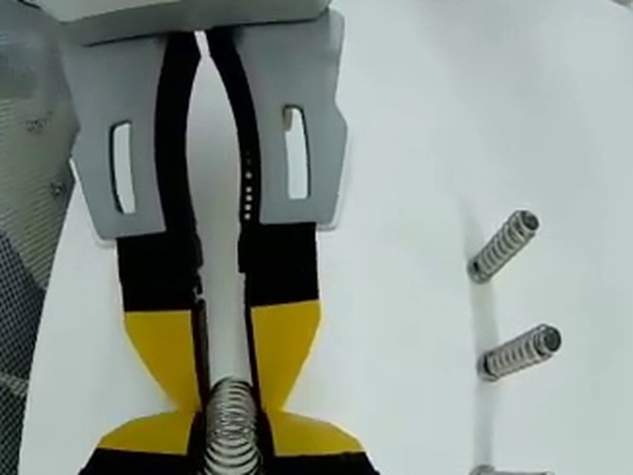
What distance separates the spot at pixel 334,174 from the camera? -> The z-distance from the camera to the spot at pixel 334,174 is 11.7 cm.
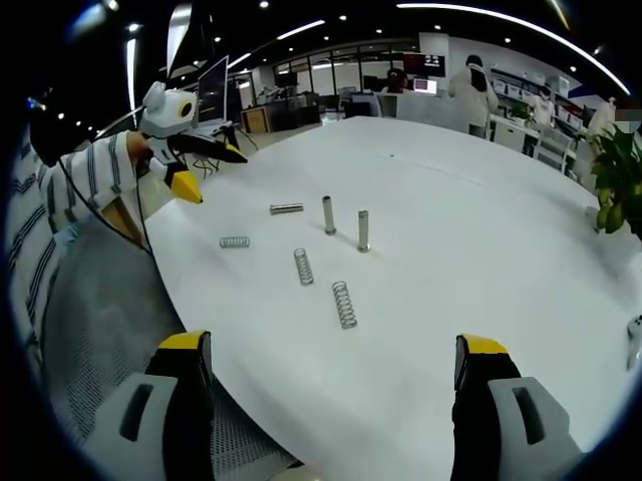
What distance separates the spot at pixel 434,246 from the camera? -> The z-distance from the camera to the spot at pixel 434,246 is 27.2 cm.
